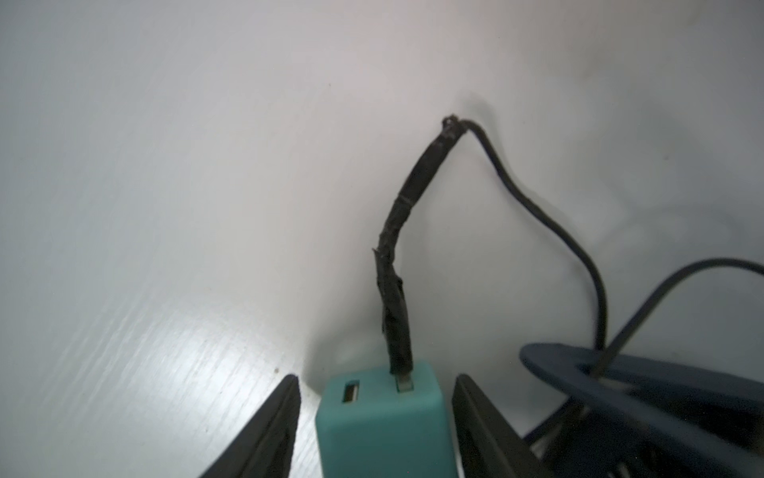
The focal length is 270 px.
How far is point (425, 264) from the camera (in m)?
0.103
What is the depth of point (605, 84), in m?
0.100
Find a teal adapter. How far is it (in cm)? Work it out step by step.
Position in the image: (383, 430)
Endpoints: (318, 438), (448, 418)
Size in pixels = √((448 - 318)² + (438 - 418)²) = 132 px
Real size ≈ 4.0 cm
Depth = focal length · real size / size in pixels = 270 · 4.0 / 132 = 8.2 cm
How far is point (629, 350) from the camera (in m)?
0.102
